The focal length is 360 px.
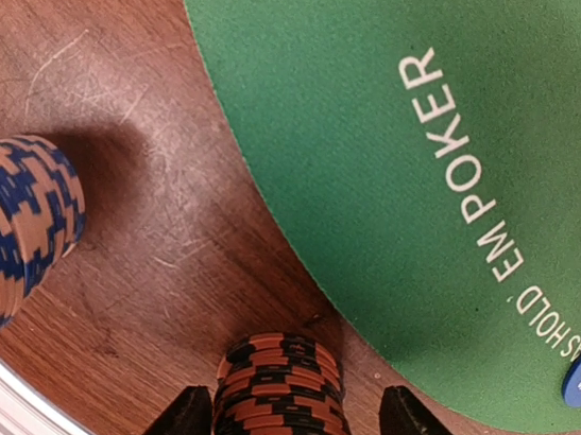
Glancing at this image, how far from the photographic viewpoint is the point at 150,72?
79 millimetres

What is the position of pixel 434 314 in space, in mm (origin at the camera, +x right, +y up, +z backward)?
(43, -29, -100)

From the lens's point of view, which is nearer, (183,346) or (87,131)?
(87,131)

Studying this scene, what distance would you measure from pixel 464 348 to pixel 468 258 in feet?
0.11

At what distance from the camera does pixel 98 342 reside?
0.352ft

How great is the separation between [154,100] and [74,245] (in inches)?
1.98

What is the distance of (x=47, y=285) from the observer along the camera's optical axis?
0.328 ft

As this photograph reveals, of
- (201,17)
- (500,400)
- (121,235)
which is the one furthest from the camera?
(500,400)

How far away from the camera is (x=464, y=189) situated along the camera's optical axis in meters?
0.09

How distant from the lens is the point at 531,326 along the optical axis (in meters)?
0.10

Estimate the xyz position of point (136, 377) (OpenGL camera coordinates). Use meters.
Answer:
(-0.055, -0.057, -0.112)

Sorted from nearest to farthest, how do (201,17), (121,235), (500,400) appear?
1. (201,17)
2. (121,235)
3. (500,400)

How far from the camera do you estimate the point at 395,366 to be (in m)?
0.11

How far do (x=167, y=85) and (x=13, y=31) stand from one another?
5.5cm

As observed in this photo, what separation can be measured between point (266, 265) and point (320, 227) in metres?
0.02

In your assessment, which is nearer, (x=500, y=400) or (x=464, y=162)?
(x=464, y=162)

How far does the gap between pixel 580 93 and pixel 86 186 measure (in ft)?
0.47

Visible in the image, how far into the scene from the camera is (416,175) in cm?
8.6

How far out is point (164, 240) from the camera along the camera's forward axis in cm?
9.4

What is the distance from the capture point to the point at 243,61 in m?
0.08

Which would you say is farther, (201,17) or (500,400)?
(500,400)

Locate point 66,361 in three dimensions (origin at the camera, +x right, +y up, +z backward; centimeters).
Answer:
(-8.5, -5.5, -11.1)

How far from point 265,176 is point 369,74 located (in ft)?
0.11
